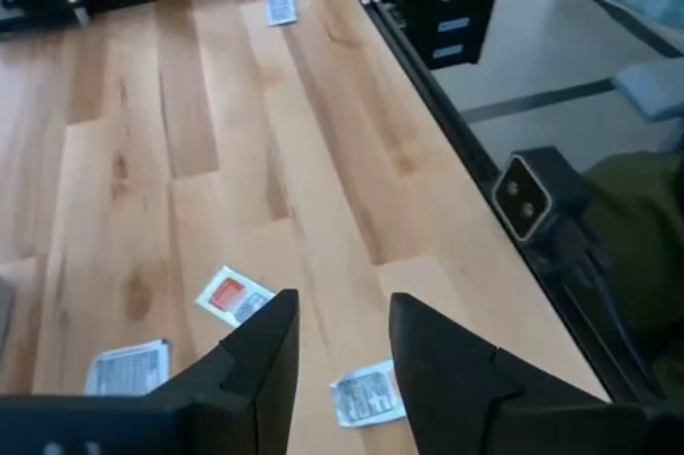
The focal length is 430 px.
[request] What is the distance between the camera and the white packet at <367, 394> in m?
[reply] 0.238 metres
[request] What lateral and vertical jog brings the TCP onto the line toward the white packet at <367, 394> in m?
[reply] right: 0.020 metres; down: 0.106 metres
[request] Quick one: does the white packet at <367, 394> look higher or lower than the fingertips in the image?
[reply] lower
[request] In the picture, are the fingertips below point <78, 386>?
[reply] no
